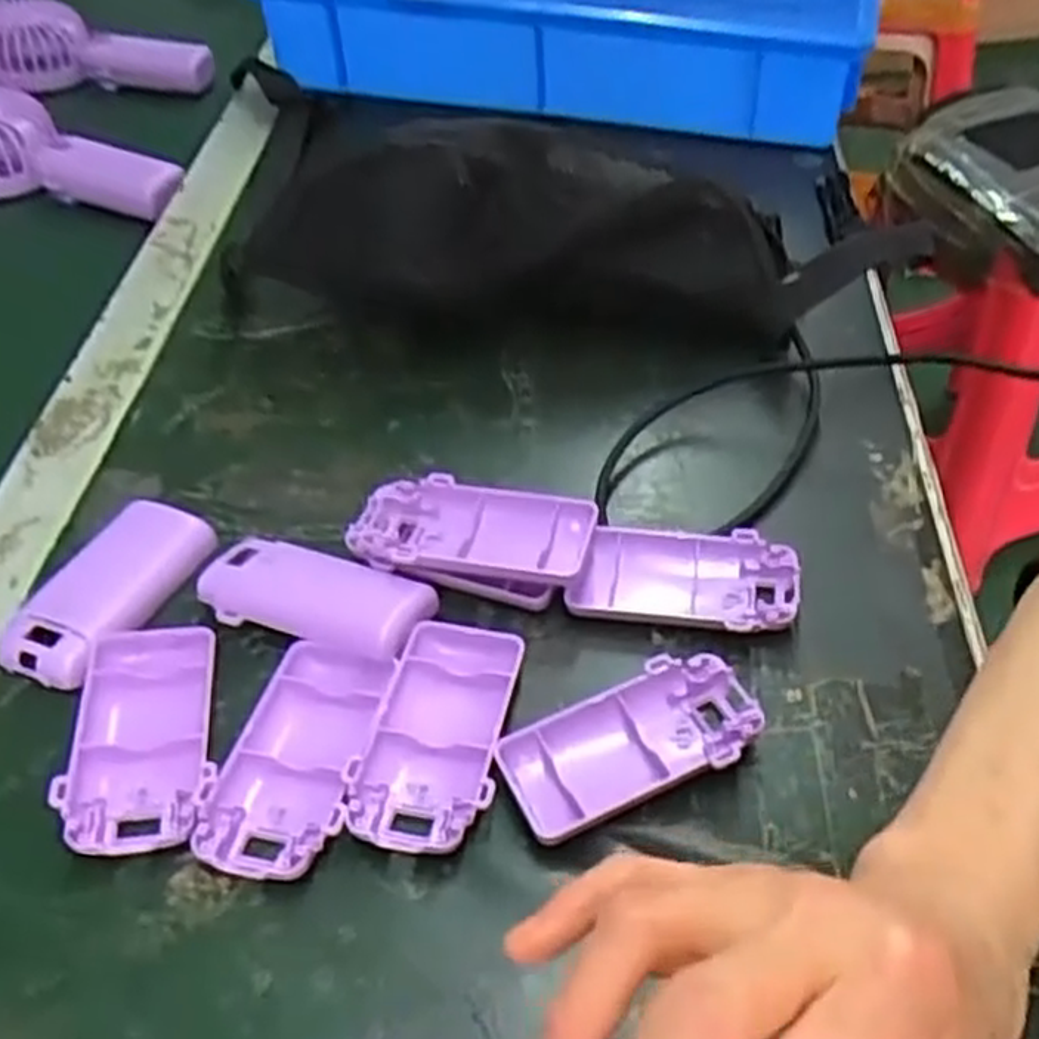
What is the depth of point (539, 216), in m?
0.49
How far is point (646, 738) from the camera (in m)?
0.37
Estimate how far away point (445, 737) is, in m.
0.38
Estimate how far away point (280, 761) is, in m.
0.37
